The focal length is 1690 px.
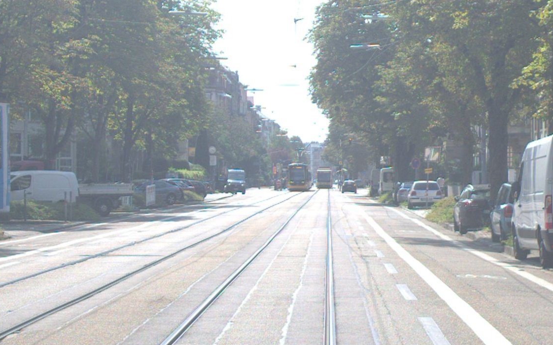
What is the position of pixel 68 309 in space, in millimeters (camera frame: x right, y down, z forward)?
(-2362, 1545, 19206)

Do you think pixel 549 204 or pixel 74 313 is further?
pixel 549 204

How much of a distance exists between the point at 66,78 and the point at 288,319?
43.8 metres

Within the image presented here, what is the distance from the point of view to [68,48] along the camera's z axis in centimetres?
6878

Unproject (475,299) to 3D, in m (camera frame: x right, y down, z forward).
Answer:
(2.49, 1.58, 20.99)

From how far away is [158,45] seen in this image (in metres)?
71.8

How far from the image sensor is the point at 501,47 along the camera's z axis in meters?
42.7

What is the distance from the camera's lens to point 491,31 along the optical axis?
141 ft

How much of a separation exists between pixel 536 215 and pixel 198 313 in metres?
16.7

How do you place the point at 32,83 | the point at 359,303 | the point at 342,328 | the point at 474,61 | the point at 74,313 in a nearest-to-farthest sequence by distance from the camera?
1. the point at 342,328
2. the point at 74,313
3. the point at 359,303
4. the point at 474,61
5. the point at 32,83

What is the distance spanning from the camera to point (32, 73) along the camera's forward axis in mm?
56894

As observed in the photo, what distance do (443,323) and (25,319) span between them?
4.37 m

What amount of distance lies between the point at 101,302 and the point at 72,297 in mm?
935

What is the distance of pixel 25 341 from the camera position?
15.3 metres

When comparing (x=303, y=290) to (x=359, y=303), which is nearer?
(x=359, y=303)

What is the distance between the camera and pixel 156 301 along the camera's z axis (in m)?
20.0

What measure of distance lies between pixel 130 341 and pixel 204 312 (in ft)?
11.2

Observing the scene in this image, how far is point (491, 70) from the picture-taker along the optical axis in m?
47.6

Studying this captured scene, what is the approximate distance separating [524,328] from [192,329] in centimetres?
335

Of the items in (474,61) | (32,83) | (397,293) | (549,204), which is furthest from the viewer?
(32,83)

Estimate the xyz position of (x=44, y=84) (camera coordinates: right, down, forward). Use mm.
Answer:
(-7574, -2867, 55409)

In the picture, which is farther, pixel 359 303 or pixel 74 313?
pixel 359 303

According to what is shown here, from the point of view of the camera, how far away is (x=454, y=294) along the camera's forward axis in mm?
22147
